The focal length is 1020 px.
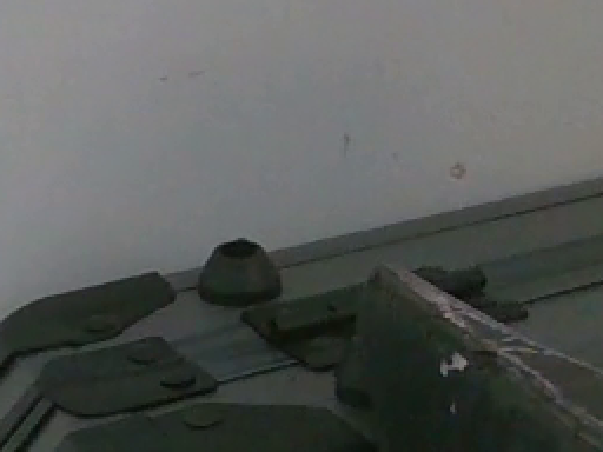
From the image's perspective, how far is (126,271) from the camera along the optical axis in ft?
0.72

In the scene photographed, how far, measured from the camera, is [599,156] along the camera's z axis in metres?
0.28

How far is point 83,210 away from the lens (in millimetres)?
210

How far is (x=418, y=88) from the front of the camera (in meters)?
0.24

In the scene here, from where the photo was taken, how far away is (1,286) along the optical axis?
20.5 cm

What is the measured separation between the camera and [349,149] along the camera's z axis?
239 mm

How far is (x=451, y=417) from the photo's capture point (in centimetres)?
12.1

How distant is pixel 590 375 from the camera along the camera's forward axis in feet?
0.37

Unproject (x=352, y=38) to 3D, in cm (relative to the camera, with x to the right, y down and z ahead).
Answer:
(1.0, -4.2, 23.2)

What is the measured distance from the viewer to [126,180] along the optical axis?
0.21 metres

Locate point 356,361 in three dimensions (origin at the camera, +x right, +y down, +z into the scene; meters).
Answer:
(0.007, 0.020, 0.160)

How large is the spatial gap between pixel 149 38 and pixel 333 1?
44 millimetres

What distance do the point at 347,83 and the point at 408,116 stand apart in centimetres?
1.9

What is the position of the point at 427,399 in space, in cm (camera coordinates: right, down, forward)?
(1.4, 2.1, 12.9)
